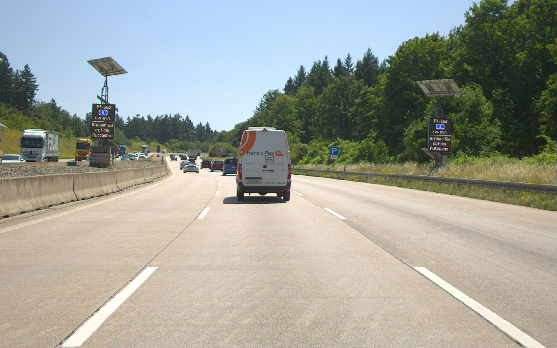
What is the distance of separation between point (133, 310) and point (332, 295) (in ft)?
7.93

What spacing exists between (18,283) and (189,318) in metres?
3.59

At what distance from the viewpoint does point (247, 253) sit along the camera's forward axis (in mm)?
16362

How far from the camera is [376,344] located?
8270 millimetres

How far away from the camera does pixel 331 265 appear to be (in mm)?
14476

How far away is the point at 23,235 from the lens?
19678mm

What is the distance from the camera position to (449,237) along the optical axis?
19806 mm

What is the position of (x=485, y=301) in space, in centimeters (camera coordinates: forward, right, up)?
(1086, 228, -142)

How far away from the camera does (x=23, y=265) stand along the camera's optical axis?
14417mm

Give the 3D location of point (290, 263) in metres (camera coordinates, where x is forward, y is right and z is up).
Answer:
(14.81, 0.20, -1.37)

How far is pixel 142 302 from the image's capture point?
34.9 feet

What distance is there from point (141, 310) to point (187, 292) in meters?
1.36

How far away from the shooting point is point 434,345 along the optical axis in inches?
330

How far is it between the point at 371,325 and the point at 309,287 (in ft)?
9.74

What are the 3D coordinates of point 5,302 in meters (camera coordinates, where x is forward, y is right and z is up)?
(10.72, -2.93, -1.41)

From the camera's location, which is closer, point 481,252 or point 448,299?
point 448,299

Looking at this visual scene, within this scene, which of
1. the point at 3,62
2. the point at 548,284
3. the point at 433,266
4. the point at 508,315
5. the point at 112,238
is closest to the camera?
the point at 508,315

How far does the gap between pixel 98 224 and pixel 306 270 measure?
1053cm

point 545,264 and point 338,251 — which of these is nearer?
point 545,264

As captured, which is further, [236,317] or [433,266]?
[433,266]

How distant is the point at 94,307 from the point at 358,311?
2.71 m

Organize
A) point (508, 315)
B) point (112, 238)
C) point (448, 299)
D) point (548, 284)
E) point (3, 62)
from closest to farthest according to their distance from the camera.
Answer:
point (508, 315) < point (448, 299) < point (548, 284) < point (112, 238) < point (3, 62)

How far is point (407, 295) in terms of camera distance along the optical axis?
1129cm
